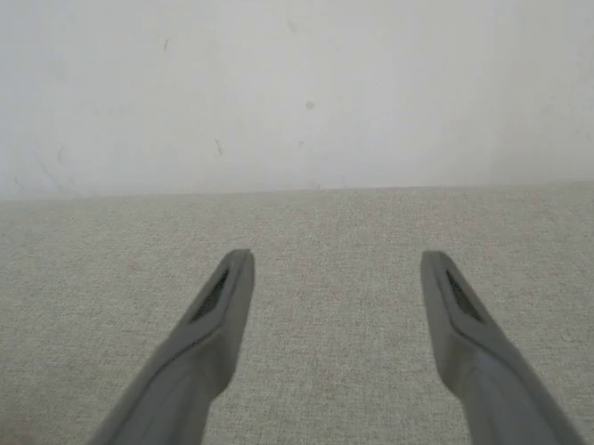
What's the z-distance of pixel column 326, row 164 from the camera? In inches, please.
21.8 inches
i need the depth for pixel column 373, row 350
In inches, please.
9.4 inches
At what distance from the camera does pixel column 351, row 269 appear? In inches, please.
11.9 inches
